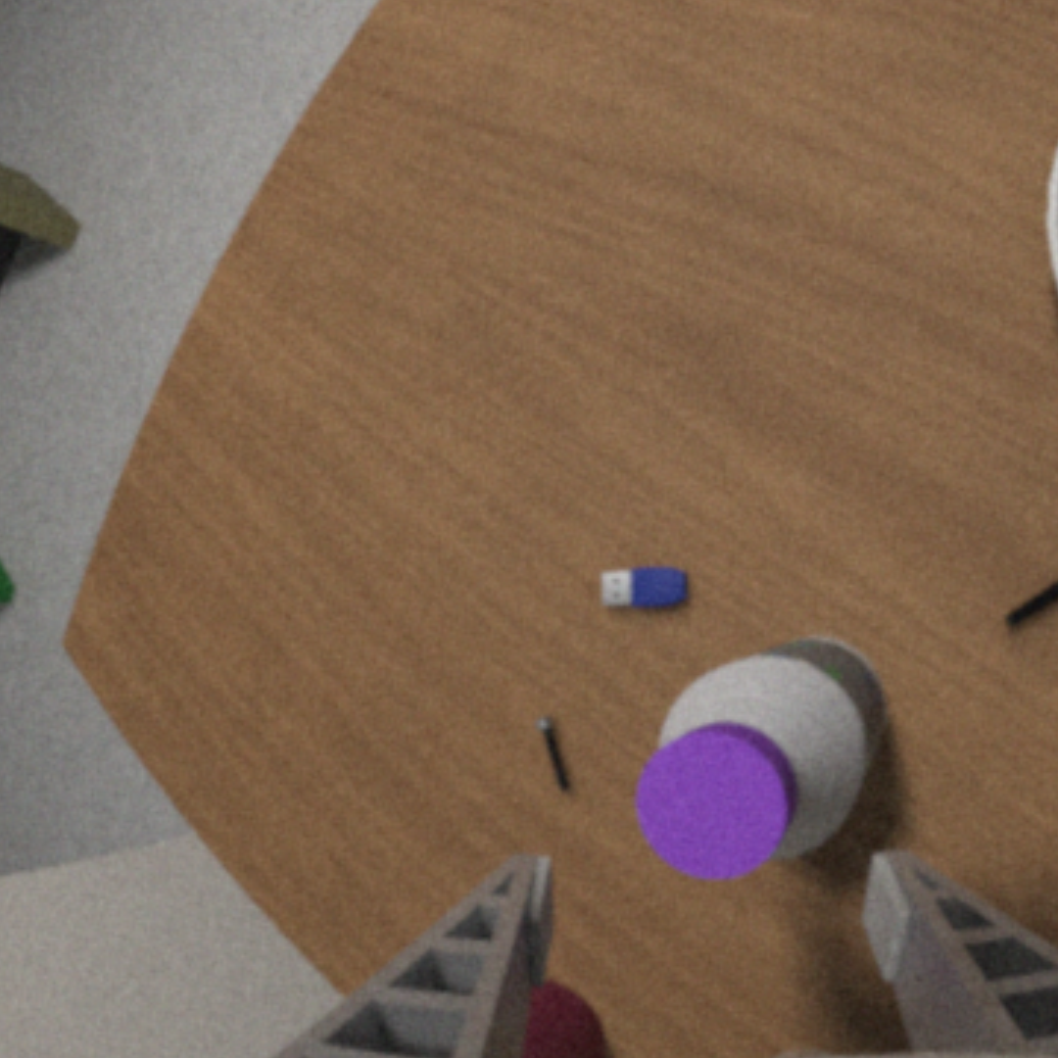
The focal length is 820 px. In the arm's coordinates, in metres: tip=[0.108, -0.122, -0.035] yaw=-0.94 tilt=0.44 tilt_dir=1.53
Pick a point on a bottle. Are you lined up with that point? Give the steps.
Bottle: at (745, 777)
Going straight down, the gripper lands at: (767, 823)
Gap right in the picture ≈ -0.005 m
Gap up in the picture ≈ 0.009 m
Picture right, in the arm's axes = (cos(yaw), sin(yaw)) = (cos(-0.94), sin(-0.94)) = (0.590, -0.808)
Picture up, in the arm's axes = (-sin(yaw), cos(yaw)) = (0.808, 0.590)
Move = gap right · picture right + gap up · picture up = -0.005 · (0.590, -0.808) + 0.009 · (0.808, 0.590) = (0.004, 0.009) m
New position = tip + move = (0.108, -0.122) + (0.004, 0.009) = (0.112, -0.113) m
Length of the move = √(0.004² + 0.009²) = 0.010 m
Lined up (within 0.02 m)? 0.010 < 0.02, so yes
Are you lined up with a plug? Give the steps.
Plug: at (645, 586)
Going straight down, the gripper lands at: (767, 823)
Gap right in the picture ≈ -0.072 m
Gap up in the picture ≈ 0.044 m
Picture right, in the arm's axes = (cos(yaw), sin(yaw)) = (cos(-0.94), sin(-0.94)) = (0.590, -0.808)
Picture up, in the arm's axes = (-sin(yaw), cos(yaw)) = (0.808, 0.590)
Move = gap right · picture right + gap up · picture up = -0.072 · (0.590, -0.808) + 0.044 · (0.808, 0.590) = (-0.007, 0.084) m
New position = tip + move = (0.108, -0.122) + (-0.007, 0.084) = (0.101, -0.038) m
Length of the move = √((-0.007)² + 0.084²) = 0.084 m
Lined up (within 0.02 m)? 0.084 ≥ 0.02, so no
